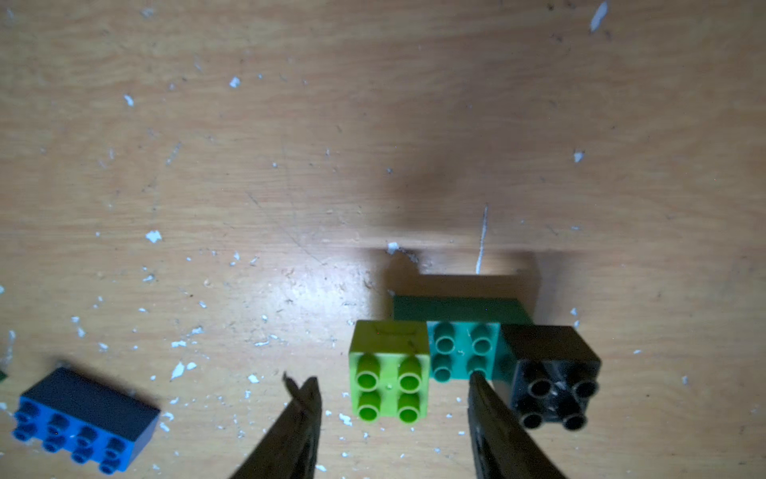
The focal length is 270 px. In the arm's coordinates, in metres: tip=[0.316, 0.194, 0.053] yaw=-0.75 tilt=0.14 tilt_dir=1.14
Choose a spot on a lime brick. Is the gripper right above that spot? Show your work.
Lime brick: pixel (389, 373)
Spot straight below the gripper: (389, 383)
Offset right in the image ≈ 0.000 m
Offset up in the image ≈ 0.004 m
Image right, in the arm's axes = (cos(yaw), sin(yaw)) = (cos(-0.75), sin(-0.75)) = (0.732, -0.682)
Image up, in the arm's axes = (-sin(yaw), cos(yaw)) = (0.682, 0.732)
Move = offset right × image right + offset up × image up = 0.000 × (0.732, -0.682) + 0.004 × (0.682, 0.732) = (0.003, 0.003) m
Target = tip + move = (0.316, 0.194) + (0.003, 0.003) = (0.319, 0.197) m
Length of the move = √(0.003² + 0.003²) = 0.004 m
Lined up (within 0.02 m)? 0.004 < 0.02, so yes
